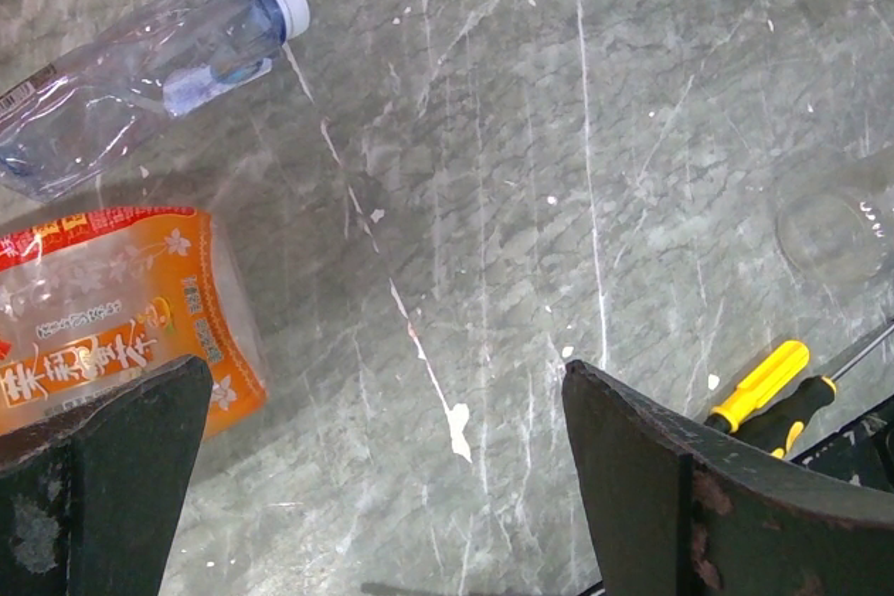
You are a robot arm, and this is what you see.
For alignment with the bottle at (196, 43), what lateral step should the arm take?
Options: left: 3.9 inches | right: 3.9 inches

left: 3.9 inches

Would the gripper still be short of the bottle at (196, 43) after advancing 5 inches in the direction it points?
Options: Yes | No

Yes

